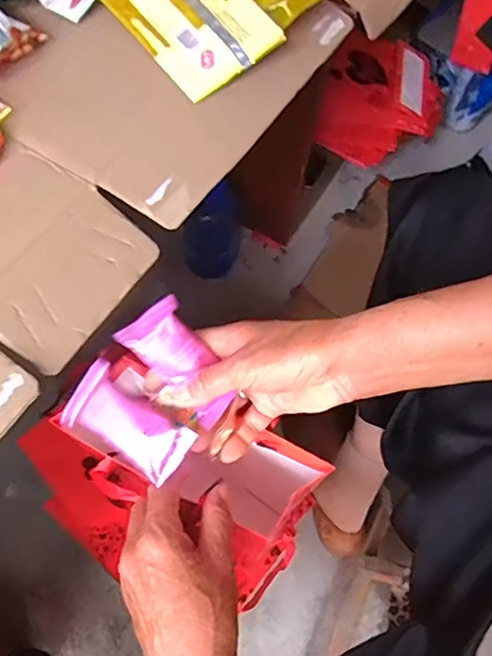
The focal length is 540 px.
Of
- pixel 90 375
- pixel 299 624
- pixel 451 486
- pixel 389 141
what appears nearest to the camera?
pixel 90 375

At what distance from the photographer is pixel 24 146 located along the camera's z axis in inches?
17.27

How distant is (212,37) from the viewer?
48.5 cm

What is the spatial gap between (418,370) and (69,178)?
0.301 meters

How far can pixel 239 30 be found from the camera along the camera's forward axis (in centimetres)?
48.6

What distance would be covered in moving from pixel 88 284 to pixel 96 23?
0.264 m

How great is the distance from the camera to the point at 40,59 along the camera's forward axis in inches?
19.03

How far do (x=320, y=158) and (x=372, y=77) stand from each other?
0.561 feet

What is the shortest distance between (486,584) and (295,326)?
0.260 m

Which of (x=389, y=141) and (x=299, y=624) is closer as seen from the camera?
(x=299, y=624)

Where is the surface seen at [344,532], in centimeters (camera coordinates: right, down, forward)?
(12.7, 26.3, 68.6)

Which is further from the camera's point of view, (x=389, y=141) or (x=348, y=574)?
(x=389, y=141)

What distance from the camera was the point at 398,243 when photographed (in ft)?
1.857

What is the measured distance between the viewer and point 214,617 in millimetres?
312

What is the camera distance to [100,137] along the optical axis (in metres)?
0.452

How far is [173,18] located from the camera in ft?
1.616

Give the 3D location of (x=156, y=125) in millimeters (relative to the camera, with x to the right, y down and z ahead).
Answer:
(-75, -172, 462)

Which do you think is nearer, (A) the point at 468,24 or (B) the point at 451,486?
(B) the point at 451,486

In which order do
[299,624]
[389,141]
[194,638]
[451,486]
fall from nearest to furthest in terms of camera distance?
[194,638]
[451,486]
[299,624]
[389,141]

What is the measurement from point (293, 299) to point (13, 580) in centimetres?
58.9

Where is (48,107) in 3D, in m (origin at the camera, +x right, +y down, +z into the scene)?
(-0.167, -0.186, 0.461)

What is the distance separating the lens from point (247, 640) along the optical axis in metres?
0.693

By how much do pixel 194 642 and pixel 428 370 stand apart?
0.685 ft
